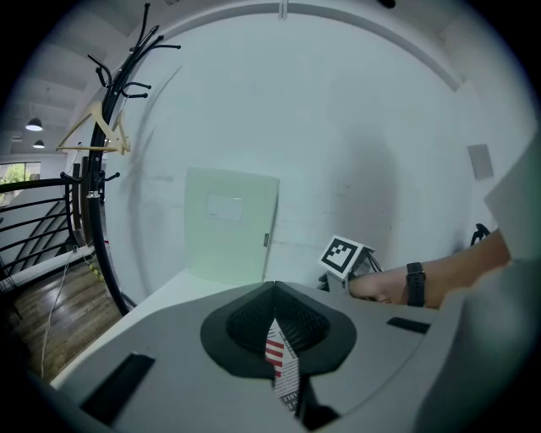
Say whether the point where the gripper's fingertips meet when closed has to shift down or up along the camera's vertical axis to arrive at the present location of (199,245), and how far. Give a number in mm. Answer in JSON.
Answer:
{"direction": "down", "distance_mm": 26}

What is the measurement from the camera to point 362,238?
372 mm

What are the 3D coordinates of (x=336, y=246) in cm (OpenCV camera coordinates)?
(11.6, 5.2, 21.2)

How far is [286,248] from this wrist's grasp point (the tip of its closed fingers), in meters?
0.291

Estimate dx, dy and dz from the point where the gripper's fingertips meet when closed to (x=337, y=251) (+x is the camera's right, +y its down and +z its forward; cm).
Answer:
(10.6, 0.6, 9.5)

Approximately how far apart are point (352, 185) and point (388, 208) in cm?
16.5

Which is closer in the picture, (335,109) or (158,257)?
(335,109)

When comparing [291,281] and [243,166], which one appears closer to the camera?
[243,166]

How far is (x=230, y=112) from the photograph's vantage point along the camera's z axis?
1.148ft

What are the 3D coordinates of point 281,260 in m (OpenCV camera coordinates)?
(0.028, 0.142, 0.403)

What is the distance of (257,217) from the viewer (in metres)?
0.310

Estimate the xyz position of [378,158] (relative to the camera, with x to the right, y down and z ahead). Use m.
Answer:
(0.352, -0.196, 0.331)

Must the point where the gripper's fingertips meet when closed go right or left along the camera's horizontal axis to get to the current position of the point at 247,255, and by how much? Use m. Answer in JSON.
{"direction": "left", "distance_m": 0.075}

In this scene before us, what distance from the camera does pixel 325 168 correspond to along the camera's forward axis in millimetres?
353

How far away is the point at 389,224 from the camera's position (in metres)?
0.359

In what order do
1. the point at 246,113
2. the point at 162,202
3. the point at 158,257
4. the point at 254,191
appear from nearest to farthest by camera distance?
the point at 254,191, the point at 246,113, the point at 162,202, the point at 158,257

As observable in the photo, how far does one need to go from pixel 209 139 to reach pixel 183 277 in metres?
0.457

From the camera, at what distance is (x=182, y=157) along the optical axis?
387 millimetres

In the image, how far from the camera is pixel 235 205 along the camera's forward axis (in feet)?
0.986

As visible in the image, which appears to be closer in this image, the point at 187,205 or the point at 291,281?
the point at 187,205

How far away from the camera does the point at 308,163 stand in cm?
35.5

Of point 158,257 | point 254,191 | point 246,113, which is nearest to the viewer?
point 254,191

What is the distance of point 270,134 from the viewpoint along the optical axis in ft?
1.155

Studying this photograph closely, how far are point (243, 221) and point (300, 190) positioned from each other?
186 mm

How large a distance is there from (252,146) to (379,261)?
59.4 cm

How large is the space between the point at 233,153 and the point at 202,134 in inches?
5.93

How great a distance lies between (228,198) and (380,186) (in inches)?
18.53
